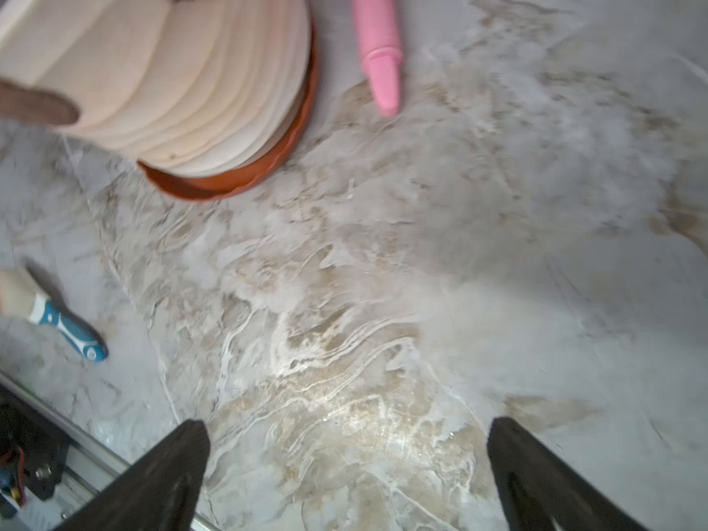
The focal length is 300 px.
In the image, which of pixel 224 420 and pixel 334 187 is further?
pixel 224 420

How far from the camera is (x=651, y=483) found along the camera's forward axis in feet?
0.593

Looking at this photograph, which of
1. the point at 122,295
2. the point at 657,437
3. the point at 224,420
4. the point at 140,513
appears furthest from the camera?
the point at 122,295

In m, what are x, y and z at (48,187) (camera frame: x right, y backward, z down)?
(-0.396, -0.376, -0.094)

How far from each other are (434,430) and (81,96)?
282 mm

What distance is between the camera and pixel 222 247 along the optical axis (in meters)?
0.286

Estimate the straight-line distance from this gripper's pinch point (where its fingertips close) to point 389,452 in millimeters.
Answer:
158

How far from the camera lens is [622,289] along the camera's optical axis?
0.622 feet

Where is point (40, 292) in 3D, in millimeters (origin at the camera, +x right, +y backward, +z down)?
(-372, -346, 30)

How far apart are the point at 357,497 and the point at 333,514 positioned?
26 millimetres

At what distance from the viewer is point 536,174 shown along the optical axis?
0.208 m

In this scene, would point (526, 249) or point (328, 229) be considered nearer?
point (526, 249)

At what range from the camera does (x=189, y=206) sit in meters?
0.301

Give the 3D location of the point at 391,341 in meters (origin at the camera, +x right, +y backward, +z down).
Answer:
(0.029, -0.231, 0.055)

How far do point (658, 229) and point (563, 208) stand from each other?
0.052 metres

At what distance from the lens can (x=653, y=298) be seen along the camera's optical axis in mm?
185

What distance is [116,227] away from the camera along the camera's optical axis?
13.11 inches

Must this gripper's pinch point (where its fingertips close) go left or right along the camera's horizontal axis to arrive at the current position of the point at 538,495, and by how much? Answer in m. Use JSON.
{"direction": "right", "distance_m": 0.046}

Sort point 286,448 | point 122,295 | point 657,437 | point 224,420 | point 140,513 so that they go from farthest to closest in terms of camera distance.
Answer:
point 122,295 > point 224,420 > point 286,448 > point 657,437 > point 140,513

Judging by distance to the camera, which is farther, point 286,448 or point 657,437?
point 286,448

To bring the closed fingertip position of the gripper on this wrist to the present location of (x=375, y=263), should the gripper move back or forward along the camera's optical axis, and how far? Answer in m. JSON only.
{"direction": "forward", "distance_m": 0.143}

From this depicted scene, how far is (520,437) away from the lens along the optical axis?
0.082 m

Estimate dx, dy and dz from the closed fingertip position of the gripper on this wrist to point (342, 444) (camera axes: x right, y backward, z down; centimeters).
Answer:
(-0.9, -14.3, 8.3)

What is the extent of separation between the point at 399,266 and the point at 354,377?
0.090 m

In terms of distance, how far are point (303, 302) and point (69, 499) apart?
359mm

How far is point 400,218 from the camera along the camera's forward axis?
23.5 centimetres

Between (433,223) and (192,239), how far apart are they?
235mm
